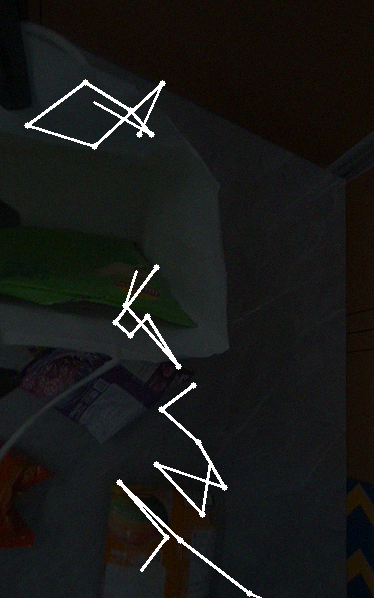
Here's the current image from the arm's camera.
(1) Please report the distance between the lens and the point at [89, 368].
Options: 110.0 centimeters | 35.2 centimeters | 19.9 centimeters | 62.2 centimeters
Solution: 35.2 centimeters
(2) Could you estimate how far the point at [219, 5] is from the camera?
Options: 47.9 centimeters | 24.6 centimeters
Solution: 47.9 centimeters
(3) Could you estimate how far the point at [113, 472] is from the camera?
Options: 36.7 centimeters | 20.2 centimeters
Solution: 36.7 centimeters
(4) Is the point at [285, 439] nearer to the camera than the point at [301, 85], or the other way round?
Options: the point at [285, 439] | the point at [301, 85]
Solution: the point at [285, 439]
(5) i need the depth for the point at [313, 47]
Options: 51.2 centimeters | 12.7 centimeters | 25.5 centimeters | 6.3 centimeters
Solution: 51.2 centimeters
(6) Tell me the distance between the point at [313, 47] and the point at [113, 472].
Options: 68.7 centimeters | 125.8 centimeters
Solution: 68.7 centimeters
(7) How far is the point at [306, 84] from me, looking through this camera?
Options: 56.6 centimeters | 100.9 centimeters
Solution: 56.6 centimeters
